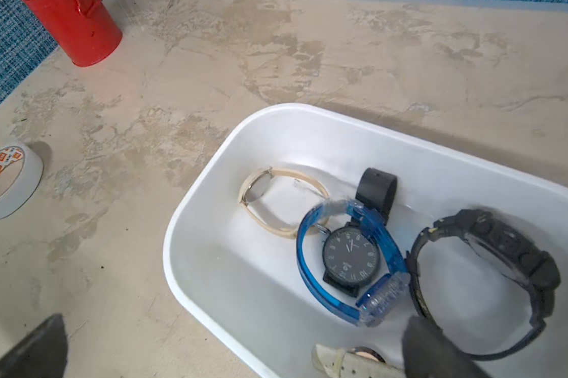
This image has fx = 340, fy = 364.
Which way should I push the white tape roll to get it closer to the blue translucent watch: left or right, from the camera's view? right
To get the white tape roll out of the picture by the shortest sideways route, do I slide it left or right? left
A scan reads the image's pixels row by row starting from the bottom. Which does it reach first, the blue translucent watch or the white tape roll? the blue translucent watch
